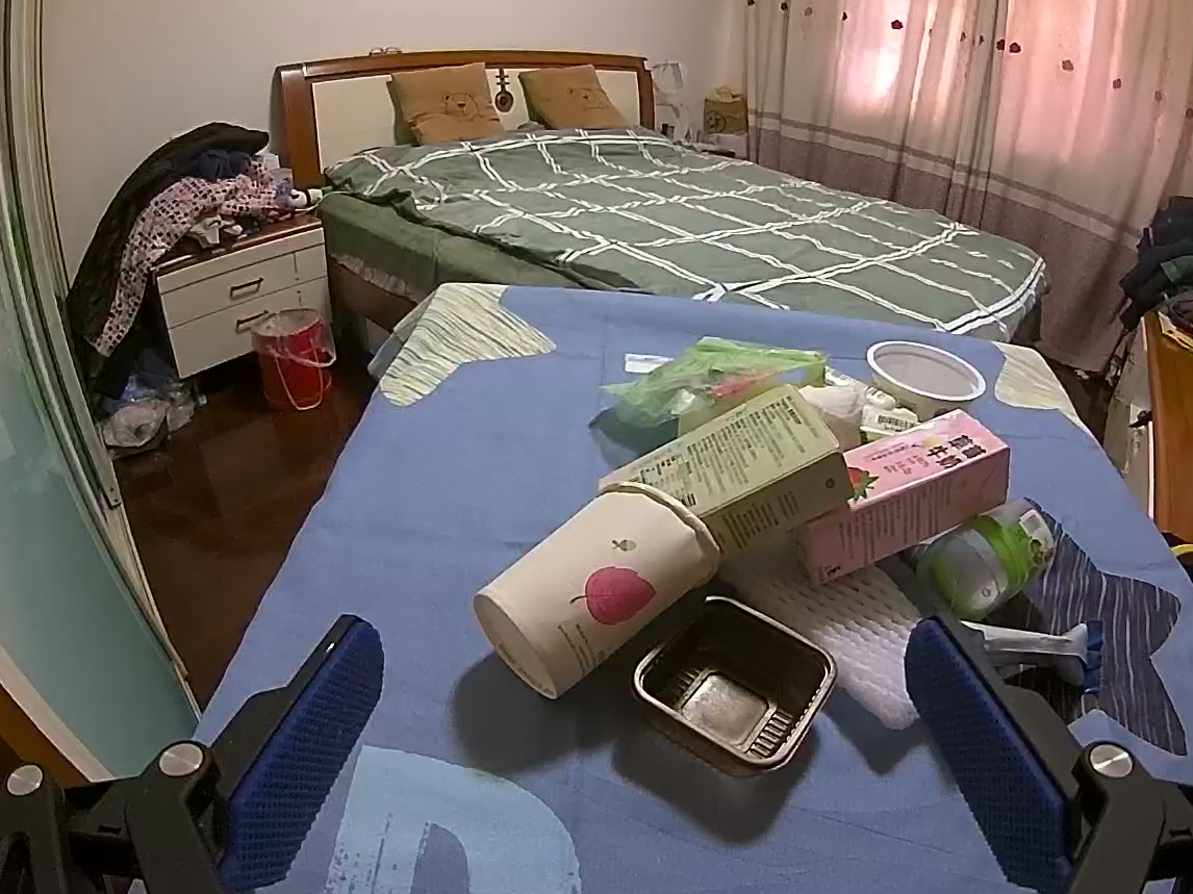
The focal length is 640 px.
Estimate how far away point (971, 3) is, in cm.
227.5
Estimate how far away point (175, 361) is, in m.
1.620
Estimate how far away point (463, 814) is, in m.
0.214
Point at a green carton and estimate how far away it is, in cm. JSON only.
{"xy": [733, 471], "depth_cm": 30.4}
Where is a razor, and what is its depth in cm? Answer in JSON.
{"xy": [1050, 648], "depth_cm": 26.3}
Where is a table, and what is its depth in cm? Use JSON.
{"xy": [453, 805], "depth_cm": 21.7}
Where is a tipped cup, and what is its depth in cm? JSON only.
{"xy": [593, 596], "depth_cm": 24.8}
